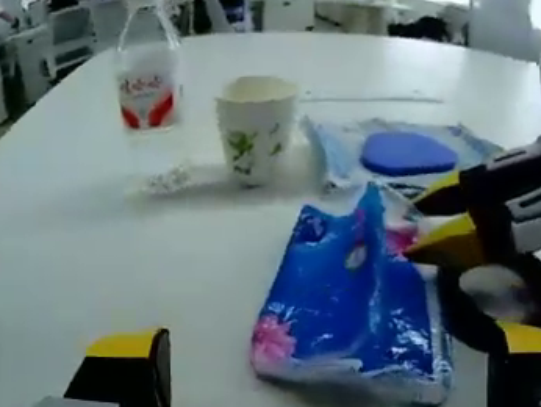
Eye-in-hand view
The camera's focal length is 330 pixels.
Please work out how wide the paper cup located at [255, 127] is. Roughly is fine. The paper cup located at [255, 127] has a width of 0.06m.
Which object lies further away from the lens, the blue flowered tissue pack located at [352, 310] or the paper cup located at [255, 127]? Between the blue flowered tissue pack located at [352, 310] and the paper cup located at [255, 127], the one lying at greater depth is the paper cup.
